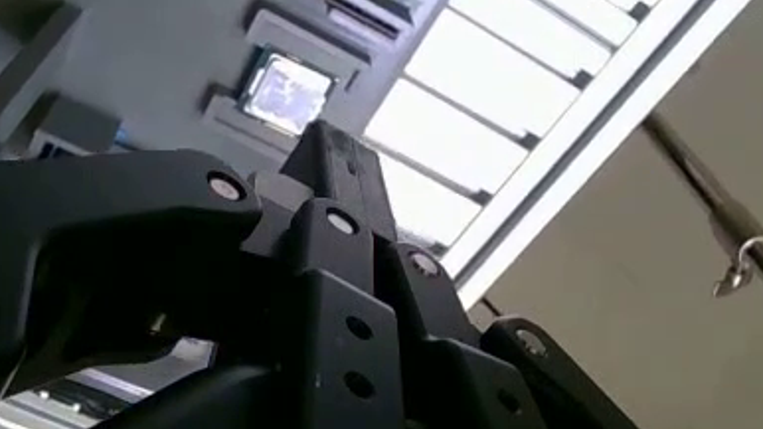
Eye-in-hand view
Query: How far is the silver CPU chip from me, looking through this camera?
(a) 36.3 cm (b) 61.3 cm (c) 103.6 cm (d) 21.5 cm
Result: (a)
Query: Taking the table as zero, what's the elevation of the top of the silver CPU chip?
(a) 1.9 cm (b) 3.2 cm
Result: (a)
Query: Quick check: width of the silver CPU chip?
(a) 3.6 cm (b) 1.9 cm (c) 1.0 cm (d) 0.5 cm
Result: (a)
